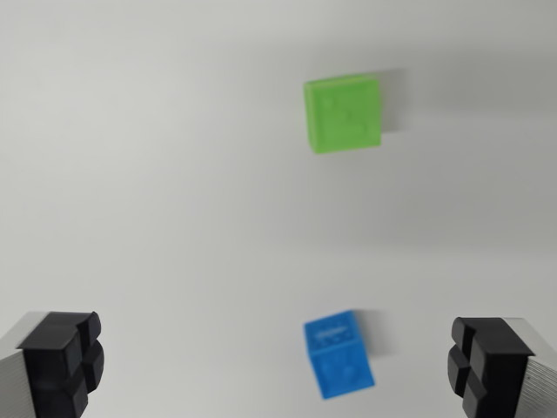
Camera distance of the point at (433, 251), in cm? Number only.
44.1
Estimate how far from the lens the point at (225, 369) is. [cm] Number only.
47.6
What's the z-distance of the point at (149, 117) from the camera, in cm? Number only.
39.5
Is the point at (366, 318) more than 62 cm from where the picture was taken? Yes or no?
no
